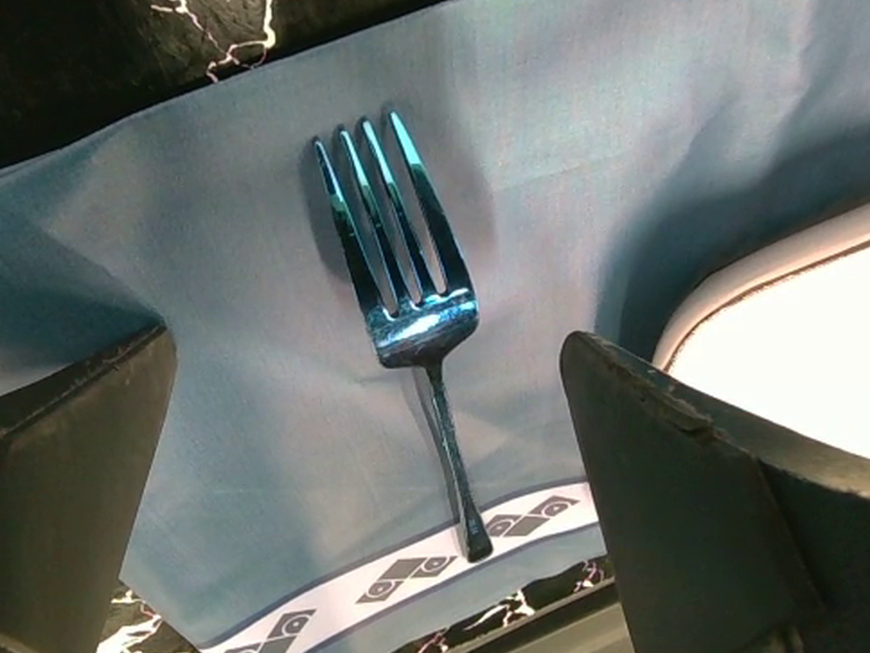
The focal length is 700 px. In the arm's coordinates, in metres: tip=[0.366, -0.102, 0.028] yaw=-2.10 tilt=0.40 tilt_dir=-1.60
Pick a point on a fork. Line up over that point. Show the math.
Fork: pixel (414, 335)
Going straight down, the gripper lands at: (339, 298)
Gap right in the image ~ 0.012 m
Gap up in the image ~ 0.000 m
Image right, in the arm's axes = (cos(yaw), sin(yaw)) = (cos(-2.10), sin(-2.10)) = (-0.505, -0.863)
Image up, in the arm's axes = (-sin(yaw), cos(yaw)) = (0.863, -0.505)
Move = gap right * image right + gap up * image up = 0.012 * (-0.505, -0.863) + 0.000 * (0.863, -0.505) = (-0.006, -0.010) m
Target = tip + move = (0.366, -0.102) + (-0.006, -0.010) = (0.360, -0.112) m
Length of the move = sqrt((-0.006)**2 + (-0.010)**2) = 0.012 m
Lined up before the move (within 0.02 m)? 0.012 < 0.02, so yes
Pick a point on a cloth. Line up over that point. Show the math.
Cloth: pixel (630, 116)
Going straight down, the gripper lands at: (339, 298)
Gap right in the image ~ 0.066 m
Gap up in the image ~ 0.038 m
Image right, in the arm's axes = (cos(yaw), sin(yaw)) = (cos(-2.10), sin(-2.10)) = (-0.505, -0.863)
Image up, in the arm's axes = (-sin(yaw), cos(yaw)) = (0.863, -0.505)
Move = gap right * image right + gap up * image up = 0.066 * (-0.505, -0.863) + 0.038 * (0.863, -0.505) = (-0.001, -0.076) m
Target = tip + move = (0.366, -0.102) + (-0.001, -0.076) = (0.365, -0.178) m
Length of the move = sqrt((-0.001)**2 + (-0.076)**2) = 0.076 m
Lined up before the move (within 0.02 m)? 0.076 >= 0.02, so no
